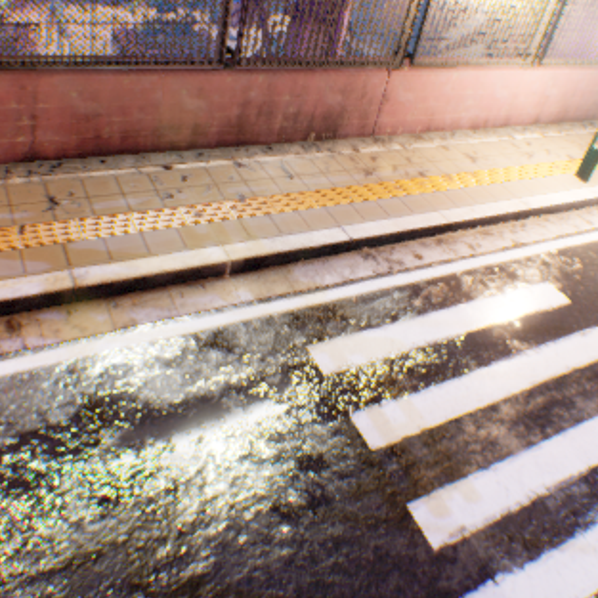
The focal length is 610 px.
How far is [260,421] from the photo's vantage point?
4.88 metres

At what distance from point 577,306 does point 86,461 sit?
5128 millimetres

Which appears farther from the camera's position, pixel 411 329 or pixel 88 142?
pixel 88 142

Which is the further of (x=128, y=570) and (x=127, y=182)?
(x=127, y=182)

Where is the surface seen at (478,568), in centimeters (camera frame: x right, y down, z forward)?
(120, 174, 436)

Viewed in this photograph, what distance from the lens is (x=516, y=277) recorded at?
6867 mm

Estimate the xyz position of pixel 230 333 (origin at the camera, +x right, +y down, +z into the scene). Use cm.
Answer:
(-59, 26, 547)

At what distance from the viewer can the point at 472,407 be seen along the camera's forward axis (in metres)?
5.35

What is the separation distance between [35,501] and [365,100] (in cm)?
588

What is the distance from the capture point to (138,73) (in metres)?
6.20

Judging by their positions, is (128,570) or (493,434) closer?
(128,570)

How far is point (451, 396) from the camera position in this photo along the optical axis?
17.7 ft

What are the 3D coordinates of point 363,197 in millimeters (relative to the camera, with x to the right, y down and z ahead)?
(777, -1235, 7122)

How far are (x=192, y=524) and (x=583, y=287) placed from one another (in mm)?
5062

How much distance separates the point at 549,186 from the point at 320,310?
438 cm

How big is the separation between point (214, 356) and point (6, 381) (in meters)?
1.54

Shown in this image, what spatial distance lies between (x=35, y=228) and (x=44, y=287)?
32.0 inches

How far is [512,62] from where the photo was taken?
334 inches

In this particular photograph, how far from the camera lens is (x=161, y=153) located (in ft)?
22.8

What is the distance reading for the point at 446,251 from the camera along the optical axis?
6974 mm

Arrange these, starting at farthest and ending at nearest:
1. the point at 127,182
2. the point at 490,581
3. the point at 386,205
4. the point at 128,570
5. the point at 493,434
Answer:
the point at 386,205 > the point at 127,182 > the point at 493,434 > the point at 490,581 > the point at 128,570

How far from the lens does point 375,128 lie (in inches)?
323

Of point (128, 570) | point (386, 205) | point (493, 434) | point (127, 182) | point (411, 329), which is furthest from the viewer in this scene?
point (386, 205)
